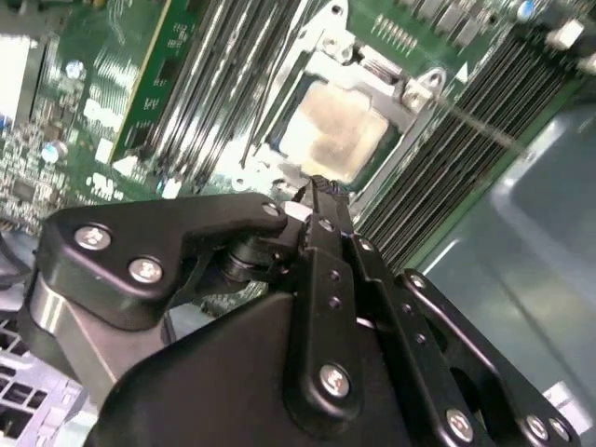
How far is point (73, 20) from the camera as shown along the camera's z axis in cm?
16.2

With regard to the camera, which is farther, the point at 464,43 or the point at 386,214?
the point at 386,214

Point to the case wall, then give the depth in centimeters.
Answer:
(521, 215), 17.8 centimeters

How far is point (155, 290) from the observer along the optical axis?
0.218 feet

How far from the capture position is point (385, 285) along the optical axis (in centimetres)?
10.1

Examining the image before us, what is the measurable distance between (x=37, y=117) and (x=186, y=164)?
0.08 metres

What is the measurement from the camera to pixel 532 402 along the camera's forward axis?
8.6 centimetres

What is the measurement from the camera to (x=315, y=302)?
79 mm

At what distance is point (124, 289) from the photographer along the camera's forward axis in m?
0.06

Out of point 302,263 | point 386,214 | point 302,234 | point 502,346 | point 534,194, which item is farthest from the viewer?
point 386,214

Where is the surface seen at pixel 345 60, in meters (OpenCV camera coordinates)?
(0.022, -0.072, 0.166)

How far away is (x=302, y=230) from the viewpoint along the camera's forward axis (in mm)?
120

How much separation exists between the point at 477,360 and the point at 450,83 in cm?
13.2

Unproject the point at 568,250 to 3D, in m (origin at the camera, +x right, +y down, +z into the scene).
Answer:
(0.111, 0.012, 0.149)

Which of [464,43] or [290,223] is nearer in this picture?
[290,223]

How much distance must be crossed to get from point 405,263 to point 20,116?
0.719ft

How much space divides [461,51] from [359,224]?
99 millimetres

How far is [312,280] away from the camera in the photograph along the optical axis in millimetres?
86
